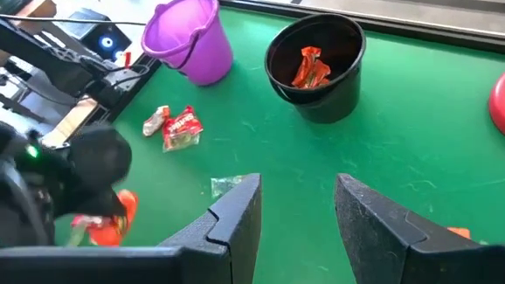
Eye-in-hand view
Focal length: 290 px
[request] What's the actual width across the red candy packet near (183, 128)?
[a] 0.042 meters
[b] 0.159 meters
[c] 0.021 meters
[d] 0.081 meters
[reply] d
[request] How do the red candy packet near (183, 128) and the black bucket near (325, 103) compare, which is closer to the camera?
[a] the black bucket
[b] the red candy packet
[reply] a
